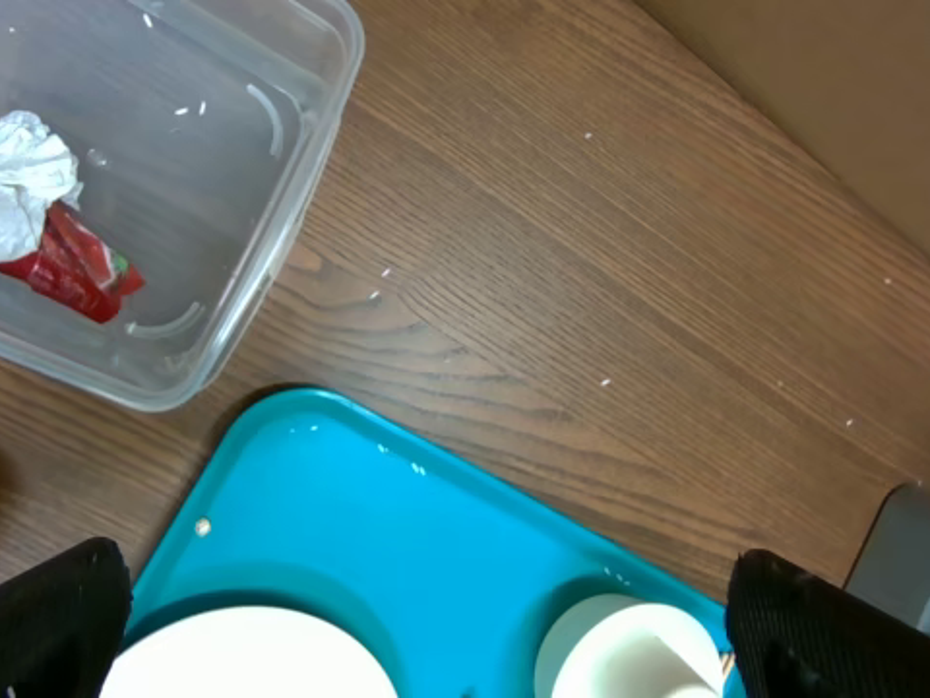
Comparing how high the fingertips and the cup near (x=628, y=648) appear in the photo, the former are higher.
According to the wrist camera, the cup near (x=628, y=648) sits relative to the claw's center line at 24.2 cm down.
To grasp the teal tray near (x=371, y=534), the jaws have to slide left.
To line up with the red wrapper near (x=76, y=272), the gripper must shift left.
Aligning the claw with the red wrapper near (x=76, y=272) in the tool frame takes 16.7 cm left and 2.4 cm down.
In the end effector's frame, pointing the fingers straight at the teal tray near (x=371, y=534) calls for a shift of 3.5 cm left and 18.8 cm down.
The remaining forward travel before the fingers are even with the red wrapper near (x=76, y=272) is 21.0 cm.
